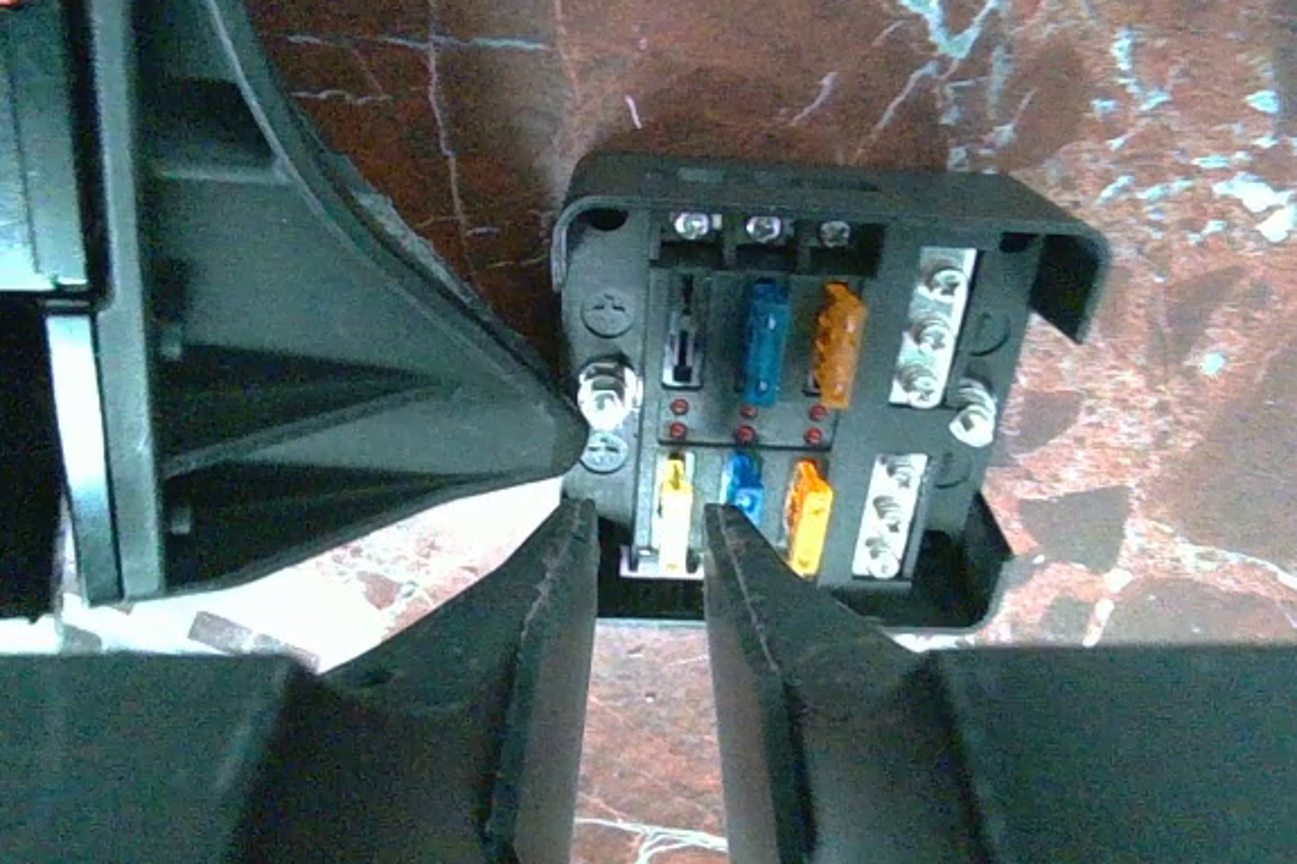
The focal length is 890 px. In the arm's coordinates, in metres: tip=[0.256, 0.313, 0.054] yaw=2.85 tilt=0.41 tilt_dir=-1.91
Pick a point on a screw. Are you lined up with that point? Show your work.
Screw: at (833, 231)
Going straight down, the gripper lands at: (623, 466)
Gap right in the image: about 0.036 m
Gap up in the image: about 0.043 m
Image right, in the arm's axes = (cos(yaw), sin(yaw)) = (cos(2.85), sin(2.85)) = (-0.958, 0.287)
Image up, in the arm's axes = (-sin(yaw), cos(yaw)) = (-0.287, -0.958)
Move = gap right * image right + gap up * image up = 0.036 * (-0.958, 0.287) + 0.043 * (-0.287, -0.958) = (-0.047, -0.031) m
Goal = tip + move = (0.256, 0.313) + (-0.047, -0.031) = (0.209, 0.282) m
Length of the move = sqrt((-0.047)^2 + (-0.031)^2) = 0.056 m
Lined up (within 0.02 m)? 0.056 >= 0.02, so no
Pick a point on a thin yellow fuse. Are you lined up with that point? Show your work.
Thin yellow fuse: at (842, 316)
Going straight down, the gripper lands at: (623, 466)
Gap right in the image: about 0.036 m
Gap up in the image: about 0.032 m
Image right, in the arm's axes = (cos(yaw), sin(yaw)) = (cos(2.85), sin(2.85)) = (-0.958, 0.287)
Image up, in the arm's axes = (-sin(yaw), cos(yaw)) = (-0.287, -0.958)
Move = gap right * image right + gap up * image up = 0.036 * (-0.958, 0.287) + 0.032 * (-0.287, -0.958) = (-0.044, -0.020) m
Goal = tip + move = (0.256, 0.313) + (-0.044, -0.020) = (0.212, 0.293) m
Length of the move = sqrt((-0.044)^2 + (-0.020)^2) = 0.048 m
Lined up (within 0.02 m)? 0.048 >= 0.02, so no
